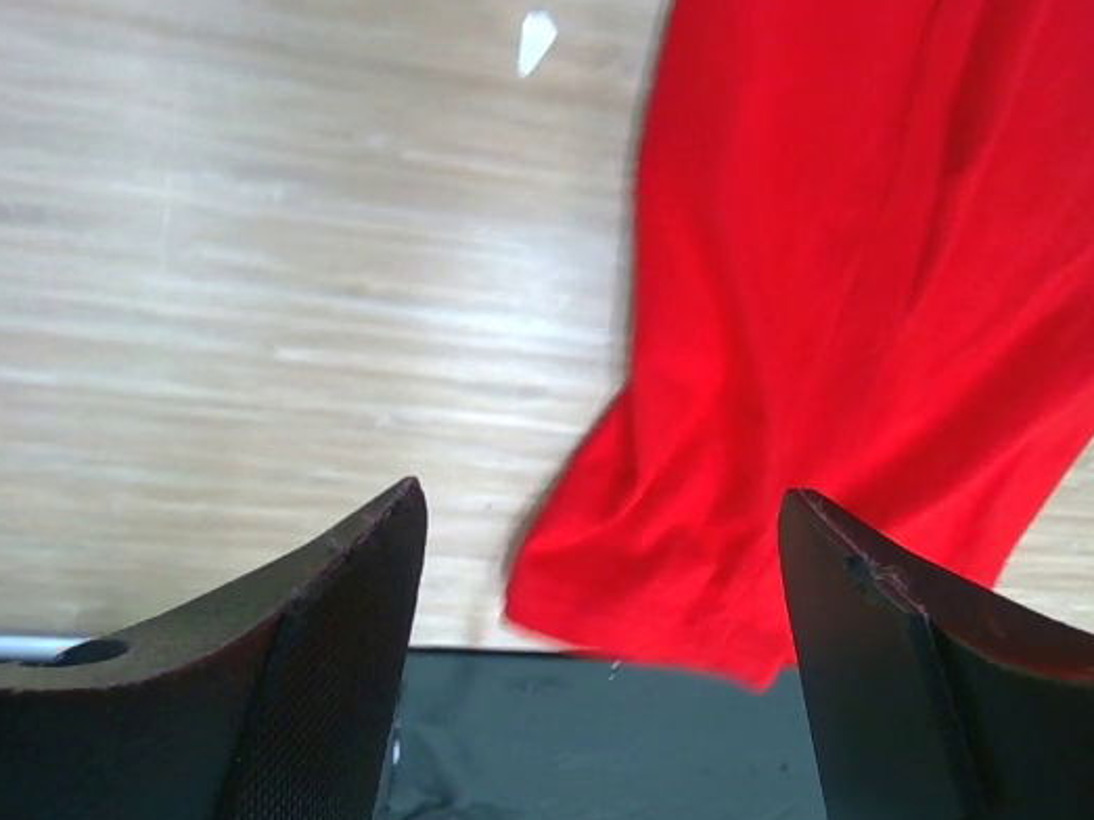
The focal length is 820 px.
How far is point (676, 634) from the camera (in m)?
0.33
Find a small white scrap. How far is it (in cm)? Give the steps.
Location: (536, 40)
Opposite edges: (531, 73), (542, 12)
Apparent size = √((542 - 531)² + (73 - 12)²) = 62 px
True size ≈ 1.7 cm
Depth = focal length × true size / apparent size = 820 × 1.7 / 62 = 22.5 cm
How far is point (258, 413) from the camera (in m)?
0.27
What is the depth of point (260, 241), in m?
0.24
